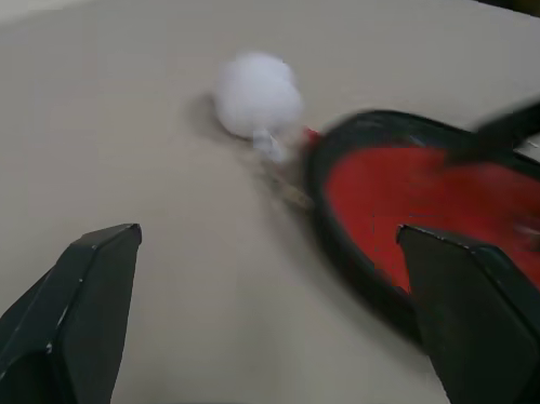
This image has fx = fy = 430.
Can you estimate how wide the white pom-pom seen at (255, 94) actually is?
54 mm

What's the z-distance of the white pom-pom seen at (255, 94) from the camera?
265 mm

